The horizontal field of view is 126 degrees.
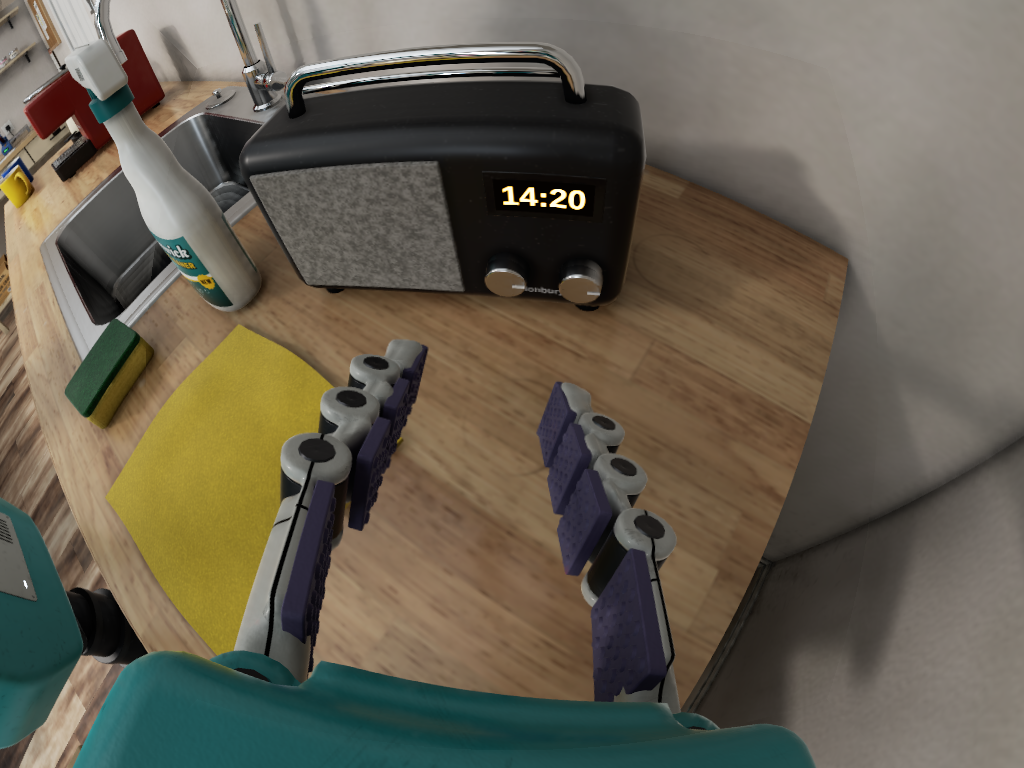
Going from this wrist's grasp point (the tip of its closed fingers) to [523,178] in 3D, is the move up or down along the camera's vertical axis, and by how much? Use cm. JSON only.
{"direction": "up", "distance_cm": 11.9}

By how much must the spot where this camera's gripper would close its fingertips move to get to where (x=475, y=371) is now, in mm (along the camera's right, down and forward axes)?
(-16, -19, 174)

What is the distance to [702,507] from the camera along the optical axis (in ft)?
0.868

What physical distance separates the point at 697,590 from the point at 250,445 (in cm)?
31.3

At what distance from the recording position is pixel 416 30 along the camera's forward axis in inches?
17.34

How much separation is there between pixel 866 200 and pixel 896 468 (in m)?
0.419

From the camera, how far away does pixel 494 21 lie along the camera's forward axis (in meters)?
0.385

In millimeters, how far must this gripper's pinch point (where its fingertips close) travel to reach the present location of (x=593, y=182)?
149

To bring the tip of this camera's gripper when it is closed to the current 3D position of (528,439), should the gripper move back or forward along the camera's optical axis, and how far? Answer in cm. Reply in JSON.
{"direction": "forward", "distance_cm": 14.5}

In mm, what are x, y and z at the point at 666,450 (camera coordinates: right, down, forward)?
(99, 43, 285)

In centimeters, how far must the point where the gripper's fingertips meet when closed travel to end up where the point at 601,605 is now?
7.4

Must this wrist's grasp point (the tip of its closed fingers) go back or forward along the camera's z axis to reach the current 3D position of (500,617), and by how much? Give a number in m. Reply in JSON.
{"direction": "forward", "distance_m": 0.092}

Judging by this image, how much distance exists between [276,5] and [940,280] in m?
0.939

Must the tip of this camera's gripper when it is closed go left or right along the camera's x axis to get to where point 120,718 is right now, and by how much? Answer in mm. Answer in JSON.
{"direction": "left", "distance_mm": 24}

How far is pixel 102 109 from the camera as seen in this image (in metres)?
0.195

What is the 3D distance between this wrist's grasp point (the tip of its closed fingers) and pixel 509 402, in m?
0.160

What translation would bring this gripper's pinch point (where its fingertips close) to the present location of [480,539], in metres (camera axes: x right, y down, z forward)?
(-0.009, 0.082, 0.116)

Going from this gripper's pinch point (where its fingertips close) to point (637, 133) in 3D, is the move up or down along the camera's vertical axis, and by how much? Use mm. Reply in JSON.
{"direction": "up", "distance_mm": 141}

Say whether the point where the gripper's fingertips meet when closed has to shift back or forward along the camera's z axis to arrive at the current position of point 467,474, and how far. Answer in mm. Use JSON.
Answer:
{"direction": "forward", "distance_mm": 137}

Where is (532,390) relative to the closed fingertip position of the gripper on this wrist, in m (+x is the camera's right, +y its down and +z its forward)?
(0.023, -0.006, 0.164)
